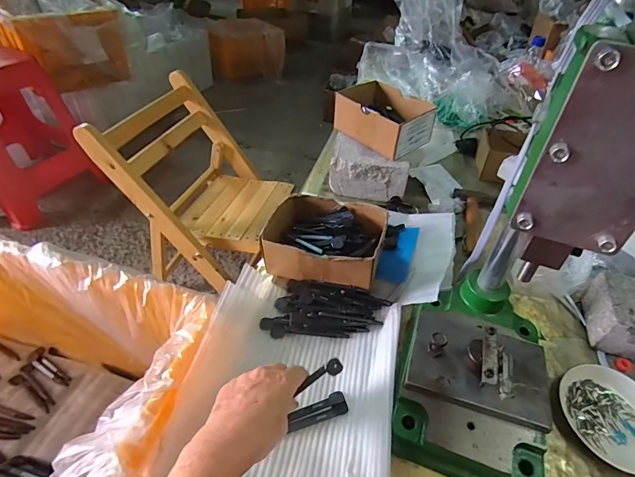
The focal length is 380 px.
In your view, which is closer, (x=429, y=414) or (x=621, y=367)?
(x=429, y=414)

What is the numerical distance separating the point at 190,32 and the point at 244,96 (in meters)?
0.417

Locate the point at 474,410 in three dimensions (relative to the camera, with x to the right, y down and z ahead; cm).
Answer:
(16.1, 17.6, 37.1)

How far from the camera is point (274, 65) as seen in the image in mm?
2550

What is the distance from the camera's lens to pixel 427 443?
363 millimetres

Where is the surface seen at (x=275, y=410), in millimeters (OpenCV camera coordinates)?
(-35, 148, 329)

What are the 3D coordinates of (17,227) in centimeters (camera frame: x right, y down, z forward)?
(-98.0, -3.5, 134.8)

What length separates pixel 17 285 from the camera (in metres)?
0.557

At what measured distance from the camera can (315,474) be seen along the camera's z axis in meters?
0.359

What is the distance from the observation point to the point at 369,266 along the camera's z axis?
0.485 metres

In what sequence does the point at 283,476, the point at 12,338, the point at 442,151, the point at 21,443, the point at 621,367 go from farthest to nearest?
1. the point at 442,151
2. the point at 12,338
3. the point at 21,443
4. the point at 621,367
5. the point at 283,476

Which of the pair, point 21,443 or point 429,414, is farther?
point 21,443

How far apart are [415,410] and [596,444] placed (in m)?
0.207

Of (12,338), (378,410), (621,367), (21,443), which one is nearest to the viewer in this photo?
(378,410)

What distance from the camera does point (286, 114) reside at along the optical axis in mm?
2261

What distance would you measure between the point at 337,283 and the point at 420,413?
20.2cm

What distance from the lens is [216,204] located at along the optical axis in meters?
1.100

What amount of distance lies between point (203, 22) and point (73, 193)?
1511mm

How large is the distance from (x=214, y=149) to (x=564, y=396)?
42.02 inches

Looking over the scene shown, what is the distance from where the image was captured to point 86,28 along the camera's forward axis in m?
1.367

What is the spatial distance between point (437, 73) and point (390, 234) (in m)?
0.545

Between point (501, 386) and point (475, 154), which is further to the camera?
point (475, 154)

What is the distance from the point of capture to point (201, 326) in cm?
44.9
